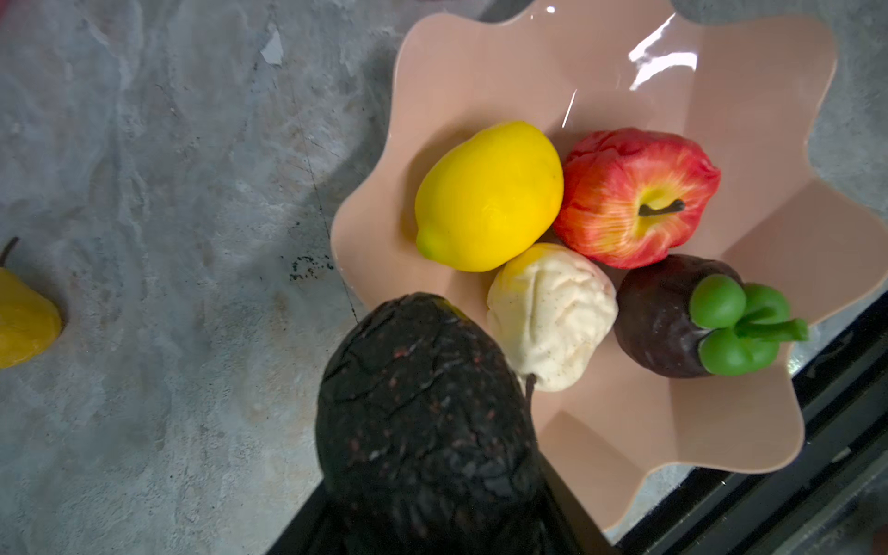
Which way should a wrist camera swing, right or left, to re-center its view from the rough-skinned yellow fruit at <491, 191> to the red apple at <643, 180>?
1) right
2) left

1)

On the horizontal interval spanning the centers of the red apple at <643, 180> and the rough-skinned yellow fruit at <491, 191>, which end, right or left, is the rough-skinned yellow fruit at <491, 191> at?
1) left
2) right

1)

